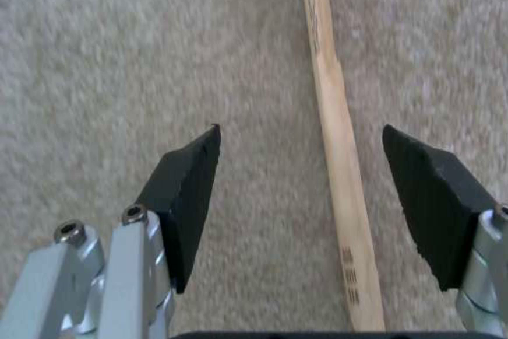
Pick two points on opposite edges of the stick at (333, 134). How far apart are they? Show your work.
Physical size ≈ 1.7 cm
Edge pixels: (323, 136), (352, 131)
Size in the image = √((352 - 323)² + (136 - 131)²) = 29 px
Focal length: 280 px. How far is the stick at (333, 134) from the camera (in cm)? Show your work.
Depth = focal length × physical size / size in the image = 280 × 1.7 / 29 = 16.4 cm
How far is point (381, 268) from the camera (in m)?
0.16
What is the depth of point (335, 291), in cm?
15.8
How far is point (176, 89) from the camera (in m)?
0.16
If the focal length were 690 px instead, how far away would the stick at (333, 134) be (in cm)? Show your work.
Depth = focal length × physical size / size in the image = 690 × 1.7 / 29 = 40.4 cm
